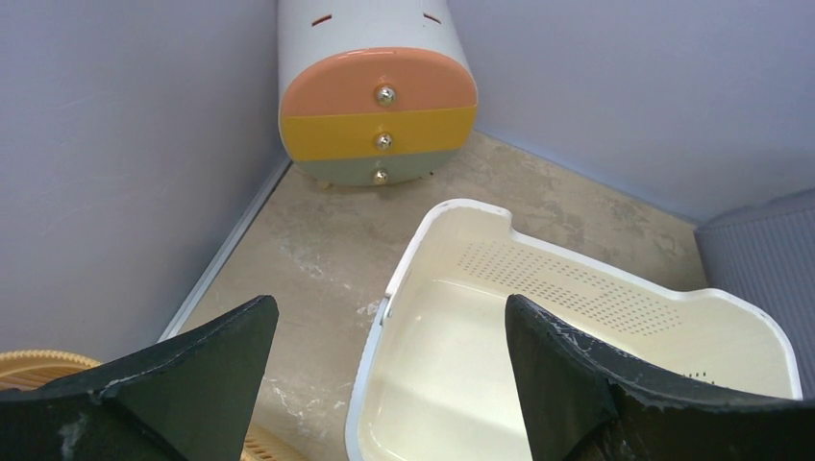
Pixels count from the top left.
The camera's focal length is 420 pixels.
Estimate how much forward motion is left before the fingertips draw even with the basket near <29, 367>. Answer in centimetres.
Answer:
1.1
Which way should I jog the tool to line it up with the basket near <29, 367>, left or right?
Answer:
left
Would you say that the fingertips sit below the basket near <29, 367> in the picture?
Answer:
no
